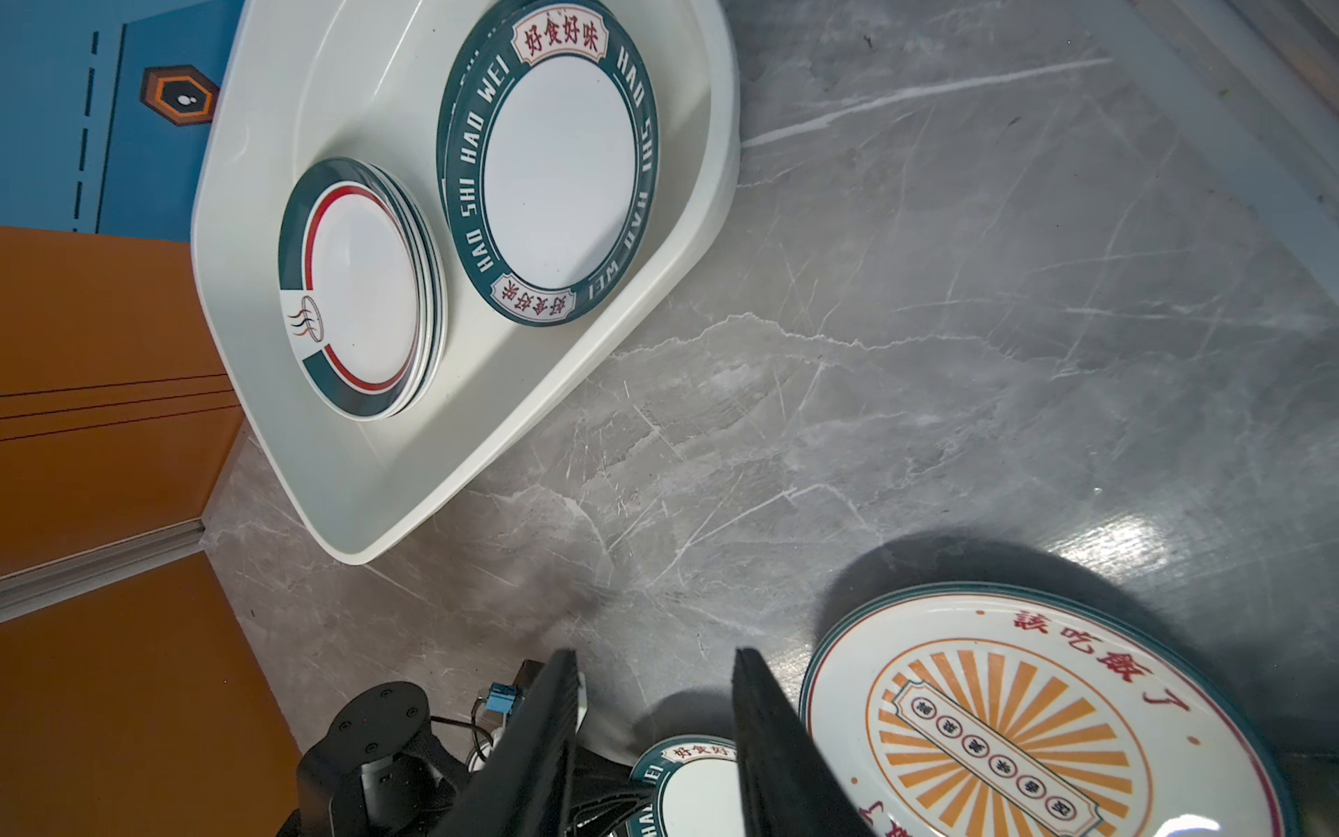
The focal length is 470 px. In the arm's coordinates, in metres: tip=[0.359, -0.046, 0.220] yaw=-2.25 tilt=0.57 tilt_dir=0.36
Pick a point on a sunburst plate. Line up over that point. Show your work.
Sunburst plate: at (1015, 724)
Where the gripper would land: (822, 435)
Gap right in the picture ≈ 0.105 m
Gap up in the picture ≈ -0.132 m
Picture right, in the arm's axes = (cos(yaw), sin(yaw)) = (cos(-2.25), sin(-2.25)) = (-0.628, -0.778)
Picture up, in the arm's axes = (-sin(yaw), cos(yaw)) = (0.778, -0.628)
Move = gap right × picture right + gap up × picture up = 0.105 × (-0.628, -0.778) + (-0.132) × (0.778, -0.628) = (-0.169, 0.001) m
Goal = tip + move = (0.359, -0.046) + (-0.169, 0.001) = (0.190, -0.045) m
Distance to move = √((-0.169)² + 0.001²) = 0.169 m
Lined up to begin with (within 0.02 m)? 0.169 ≥ 0.02, so no
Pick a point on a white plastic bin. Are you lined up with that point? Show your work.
White plastic bin: at (377, 508)
Where the gripper would land: (822, 435)
Gap right in the picture ≈ -0.370 m
Gap up in the picture ≈ -0.098 m
Picture right, in the arm's axes = (cos(yaw), sin(yaw)) = (cos(-2.25), sin(-2.25)) = (-0.628, -0.778)
Picture up, in the arm's axes = (-sin(yaw), cos(yaw)) = (0.778, -0.628)
Move = gap right × picture right + gap up × picture up = -0.370 × (-0.628, -0.778) + (-0.098) × (0.778, -0.628) = (0.156, 0.349) m
Goal = tip + move = (0.359, -0.046) + (0.156, 0.349) = (0.515, 0.303) m
Distance to move = √(0.156² + 0.349²) = 0.382 m
Lined up (within 0.02 m)? 0.382 ≥ 0.02, so no
